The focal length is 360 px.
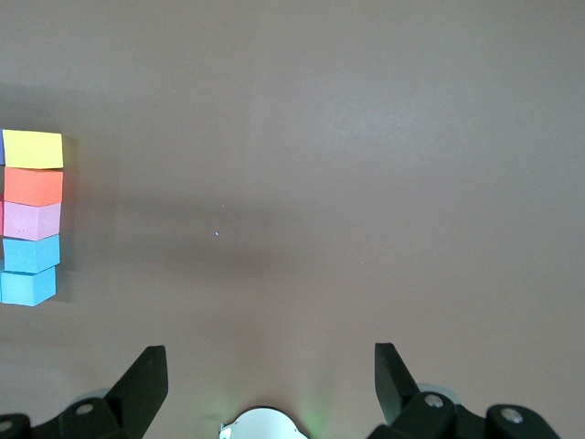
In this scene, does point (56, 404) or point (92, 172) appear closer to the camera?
point (92, 172)

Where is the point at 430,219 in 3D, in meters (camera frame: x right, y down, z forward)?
(0.251, -0.002, 0.655)

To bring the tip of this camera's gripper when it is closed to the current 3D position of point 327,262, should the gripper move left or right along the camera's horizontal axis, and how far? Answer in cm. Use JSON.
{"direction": "right", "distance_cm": 7.4}

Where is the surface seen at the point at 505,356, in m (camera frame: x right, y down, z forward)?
(0.420, 0.270, 0.699)

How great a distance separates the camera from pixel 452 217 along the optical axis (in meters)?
0.652

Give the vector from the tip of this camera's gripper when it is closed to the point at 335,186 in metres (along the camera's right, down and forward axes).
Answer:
(0.084, -0.124, 0.486)

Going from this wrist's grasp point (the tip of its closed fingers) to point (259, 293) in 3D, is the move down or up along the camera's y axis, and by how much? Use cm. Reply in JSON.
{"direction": "down", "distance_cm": 8.2}

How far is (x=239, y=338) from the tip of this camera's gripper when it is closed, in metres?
0.589

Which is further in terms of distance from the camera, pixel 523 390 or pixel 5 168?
pixel 523 390

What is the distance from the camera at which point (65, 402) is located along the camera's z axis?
2.498ft

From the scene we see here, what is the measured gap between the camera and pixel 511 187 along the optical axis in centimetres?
63.7

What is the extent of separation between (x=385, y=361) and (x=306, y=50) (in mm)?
588

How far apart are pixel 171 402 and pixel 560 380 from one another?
2.631 ft

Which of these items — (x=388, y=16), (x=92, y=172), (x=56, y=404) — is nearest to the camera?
(x=388, y=16)

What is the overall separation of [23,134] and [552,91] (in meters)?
0.903

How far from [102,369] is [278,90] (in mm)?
674

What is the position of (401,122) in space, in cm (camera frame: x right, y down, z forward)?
(18.9, -17.5, 62.4)

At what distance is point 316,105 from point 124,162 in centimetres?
36.9

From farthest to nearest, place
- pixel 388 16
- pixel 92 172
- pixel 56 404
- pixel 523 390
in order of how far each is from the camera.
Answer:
pixel 56 404
pixel 523 390
pixel 92 172
pixel 388 16

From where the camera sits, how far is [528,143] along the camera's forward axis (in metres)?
0.621

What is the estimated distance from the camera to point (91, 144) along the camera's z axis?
65.1 cm

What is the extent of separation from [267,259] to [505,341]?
497mm

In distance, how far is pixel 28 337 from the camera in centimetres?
73.4

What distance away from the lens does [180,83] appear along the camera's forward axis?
0.625 meters

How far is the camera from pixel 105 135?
25.49 inches

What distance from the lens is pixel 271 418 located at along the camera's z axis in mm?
717

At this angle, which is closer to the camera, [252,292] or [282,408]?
[252,292]
